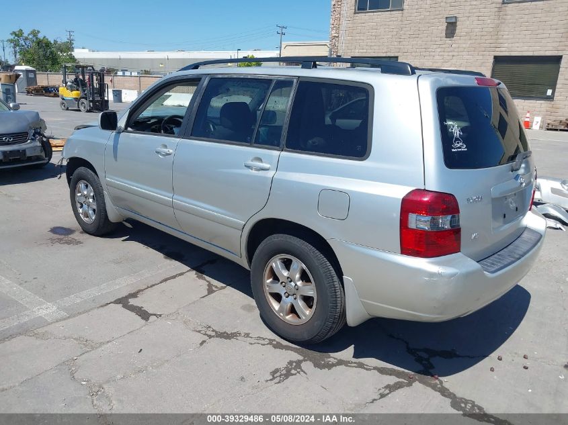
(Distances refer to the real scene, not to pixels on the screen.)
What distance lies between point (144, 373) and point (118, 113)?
9.86 feet

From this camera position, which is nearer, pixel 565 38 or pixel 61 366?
pixel 61 366

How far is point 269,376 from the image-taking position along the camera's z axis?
9.86ft

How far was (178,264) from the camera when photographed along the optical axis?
4754mm

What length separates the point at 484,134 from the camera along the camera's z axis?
2975mm

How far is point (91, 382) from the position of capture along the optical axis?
289 centimetres

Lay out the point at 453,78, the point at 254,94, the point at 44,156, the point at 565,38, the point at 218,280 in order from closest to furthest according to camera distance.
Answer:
1. the point at 453,78
2. the point at 254,94
3. the point at 218,280
4. the point at 44,156
5. the point at 565,38

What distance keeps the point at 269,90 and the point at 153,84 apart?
171cm

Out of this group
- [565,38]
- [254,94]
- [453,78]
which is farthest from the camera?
[565,38]

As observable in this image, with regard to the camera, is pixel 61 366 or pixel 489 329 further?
pixel 489 329

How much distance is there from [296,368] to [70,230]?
12.6 ft

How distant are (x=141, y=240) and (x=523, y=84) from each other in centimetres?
2192

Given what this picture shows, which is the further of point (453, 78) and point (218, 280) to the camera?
point (218, 280)

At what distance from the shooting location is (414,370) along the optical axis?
3141mm

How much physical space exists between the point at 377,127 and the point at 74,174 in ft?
12.8

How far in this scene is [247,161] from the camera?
3.40m

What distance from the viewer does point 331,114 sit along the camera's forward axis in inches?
125

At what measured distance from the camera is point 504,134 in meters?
3.17

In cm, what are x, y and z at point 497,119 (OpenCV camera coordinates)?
(147, -64, 316)

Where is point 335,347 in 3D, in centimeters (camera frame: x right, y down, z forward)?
(37, 99, 338)

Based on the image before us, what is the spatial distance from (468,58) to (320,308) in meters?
23.0

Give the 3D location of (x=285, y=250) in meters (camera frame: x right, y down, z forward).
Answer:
(0.01, 0.26, 3.22)

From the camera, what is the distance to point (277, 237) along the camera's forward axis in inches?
128
